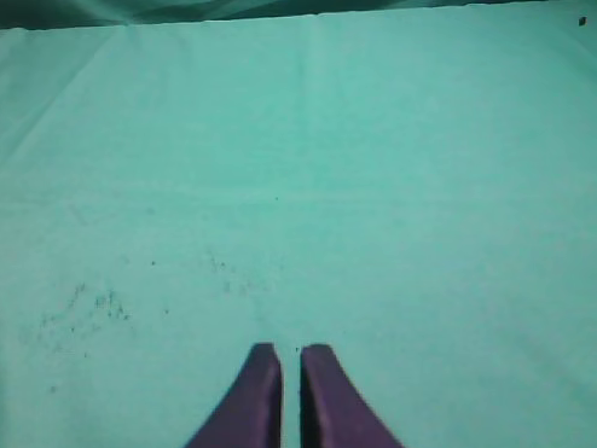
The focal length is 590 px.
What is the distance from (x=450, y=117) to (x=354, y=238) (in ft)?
0.515

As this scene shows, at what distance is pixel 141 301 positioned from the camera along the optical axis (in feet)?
1.054

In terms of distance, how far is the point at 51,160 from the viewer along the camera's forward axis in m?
0.451

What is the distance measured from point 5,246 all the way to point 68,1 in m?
0.443

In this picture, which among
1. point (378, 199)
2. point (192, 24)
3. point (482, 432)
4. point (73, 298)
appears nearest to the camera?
point (482, 432)

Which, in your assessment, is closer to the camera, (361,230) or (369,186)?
(361,230)

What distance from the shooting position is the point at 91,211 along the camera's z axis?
39.2 cm

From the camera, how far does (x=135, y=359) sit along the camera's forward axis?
0.955ft

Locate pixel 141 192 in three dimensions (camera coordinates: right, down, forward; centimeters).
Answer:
(-10.7, -2.2, 40.4)

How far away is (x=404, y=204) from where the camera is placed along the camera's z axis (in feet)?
1.208

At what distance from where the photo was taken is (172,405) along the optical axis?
0.268m

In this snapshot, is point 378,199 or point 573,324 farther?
point 378,199

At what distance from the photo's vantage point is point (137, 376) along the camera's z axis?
282 millimetres

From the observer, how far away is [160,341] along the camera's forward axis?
299 millimetres

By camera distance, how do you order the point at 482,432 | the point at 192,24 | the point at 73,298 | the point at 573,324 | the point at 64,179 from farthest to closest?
the point at 192,24
the point at 64,179
the point at 73,298
the point at 573,324
the point at 482,432

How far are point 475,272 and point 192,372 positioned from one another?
0.507 feet

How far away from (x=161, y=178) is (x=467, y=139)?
0.715 feet

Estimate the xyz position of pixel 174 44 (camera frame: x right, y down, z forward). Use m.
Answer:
(-0.129, -0.187, 0.613)

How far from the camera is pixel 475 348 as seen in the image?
0.279m

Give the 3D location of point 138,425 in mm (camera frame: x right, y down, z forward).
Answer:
(-70, 88, 262)

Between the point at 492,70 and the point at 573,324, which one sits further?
the point at 492,70

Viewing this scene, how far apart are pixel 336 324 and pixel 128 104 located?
1.029ft
